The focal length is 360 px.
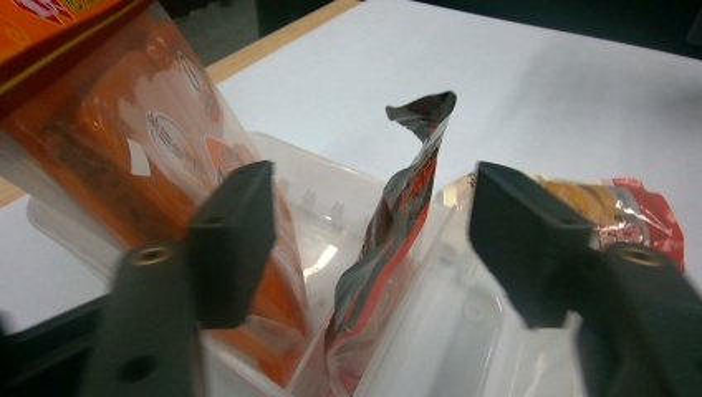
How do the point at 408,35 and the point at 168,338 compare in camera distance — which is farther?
the point at 408,35

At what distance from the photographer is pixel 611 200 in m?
0.264

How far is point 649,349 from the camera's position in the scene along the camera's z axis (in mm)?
49

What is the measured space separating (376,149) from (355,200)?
0.101 meters

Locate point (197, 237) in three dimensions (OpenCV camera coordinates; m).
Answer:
(-0.031, 0.008, 0.073)

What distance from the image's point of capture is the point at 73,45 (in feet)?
0.307

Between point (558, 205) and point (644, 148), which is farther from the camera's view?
point (644, 148)

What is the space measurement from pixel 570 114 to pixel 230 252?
0.417 m

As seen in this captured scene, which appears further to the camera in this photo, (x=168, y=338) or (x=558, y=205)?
(x=558, y=205)

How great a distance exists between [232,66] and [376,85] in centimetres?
18.9

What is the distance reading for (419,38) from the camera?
512mm

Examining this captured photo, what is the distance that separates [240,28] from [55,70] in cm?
232.6

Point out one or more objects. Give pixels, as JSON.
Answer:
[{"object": "dark red sachet", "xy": [389, 230]}]

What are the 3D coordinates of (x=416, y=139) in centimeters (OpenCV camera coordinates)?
(6.3, -5.7, 34.8)

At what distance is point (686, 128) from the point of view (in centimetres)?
36.9

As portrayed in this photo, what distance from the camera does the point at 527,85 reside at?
42.5cm

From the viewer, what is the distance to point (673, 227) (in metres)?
0.252

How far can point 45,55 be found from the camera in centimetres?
8.1
